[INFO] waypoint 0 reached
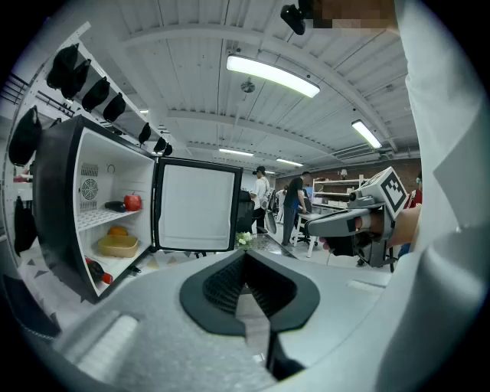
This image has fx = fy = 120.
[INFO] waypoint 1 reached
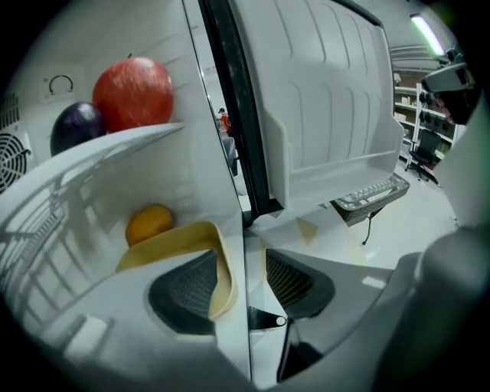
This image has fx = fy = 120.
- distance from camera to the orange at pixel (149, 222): 17 cm
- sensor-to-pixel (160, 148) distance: 14 cm
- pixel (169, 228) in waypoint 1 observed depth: 19 cm
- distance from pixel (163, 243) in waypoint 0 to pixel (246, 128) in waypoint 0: 315 cm
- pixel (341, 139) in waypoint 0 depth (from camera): 255 cm
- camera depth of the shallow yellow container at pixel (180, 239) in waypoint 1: 15 cm
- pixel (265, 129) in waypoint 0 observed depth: 285 cm
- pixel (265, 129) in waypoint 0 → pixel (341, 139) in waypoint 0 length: 224 cm
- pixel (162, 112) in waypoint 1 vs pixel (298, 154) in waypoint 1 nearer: Pixel (162, 112) in waypoint 1
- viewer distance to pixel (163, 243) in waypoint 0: 46 cm
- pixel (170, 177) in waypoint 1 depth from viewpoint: 17 cm
